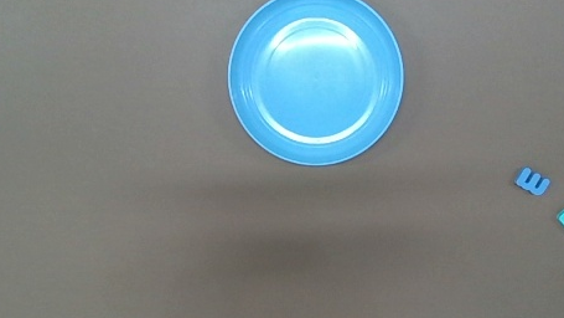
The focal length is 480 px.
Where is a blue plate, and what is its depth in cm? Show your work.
Location: (316, 62)
Opposite edges: (228, 77), (403, 77)
Apparent size = 403 - 228 = 175 px
Real size ≈ 19.6 cm
Distance from the camera = focal length · real size / apparent size = 480 · 19.6 / 175 = 53.8 cm
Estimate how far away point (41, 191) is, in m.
0.591
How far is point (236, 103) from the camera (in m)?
0.546
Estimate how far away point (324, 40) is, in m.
0.547
